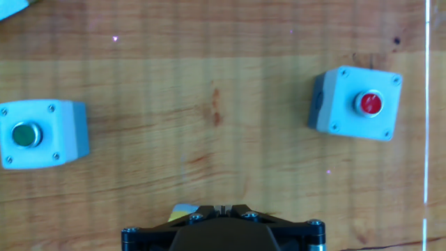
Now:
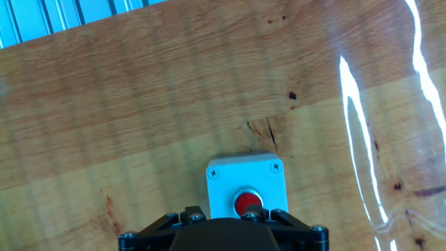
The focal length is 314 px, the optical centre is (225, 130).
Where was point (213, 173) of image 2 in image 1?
[343, 73]
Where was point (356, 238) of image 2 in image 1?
[416, 175]
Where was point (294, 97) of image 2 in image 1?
[398, 41]
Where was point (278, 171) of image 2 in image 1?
[397, 84]
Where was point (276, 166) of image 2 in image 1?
[396, 80]
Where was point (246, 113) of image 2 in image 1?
[354, 45]
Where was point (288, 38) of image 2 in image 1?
out of view
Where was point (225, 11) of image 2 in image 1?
out of view
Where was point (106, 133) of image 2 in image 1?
[229, 31]
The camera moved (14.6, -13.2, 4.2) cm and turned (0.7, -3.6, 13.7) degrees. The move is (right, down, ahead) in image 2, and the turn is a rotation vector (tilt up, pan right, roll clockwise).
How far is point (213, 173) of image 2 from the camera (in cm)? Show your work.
Same point in image 1: (343, 73)
Lens distortion: small
With the camera's turn undone = (343, 73) rotated by (-0.7, 3.6, -13.7) degrees = (349, 46)
Shift in x = 349 - 213 = 136 px
Pixels from centre = 349 - 225 = 124 px
Depth = (focal length * move right - pixels from centre * move ahead) / shift = (314 * 14.6 - 124 * 4.2) / 136 = (4584.4 - 520.8) / 136 = 4063.6 / 136 = 29.9 cm
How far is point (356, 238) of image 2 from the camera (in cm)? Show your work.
Same point in image 1: (416, 175)
Lens distortion: small
With the camera's turn undone = (416, 175) rotated by (-0.7, 3.6, -13.7) degrees = (450, 130)
Shift in y = 130 - 238 = -108 px
Pixels from centre = 130 - 130 = 0 px
Depth = (focal length * move down - pixels from centre * move ahead) / shift = (314 * (-13.2) - 0 * 4.2) / (-108) = (-4144.8 - 0) / (-108) = -4144.8 / (-108) = 38.4 cm
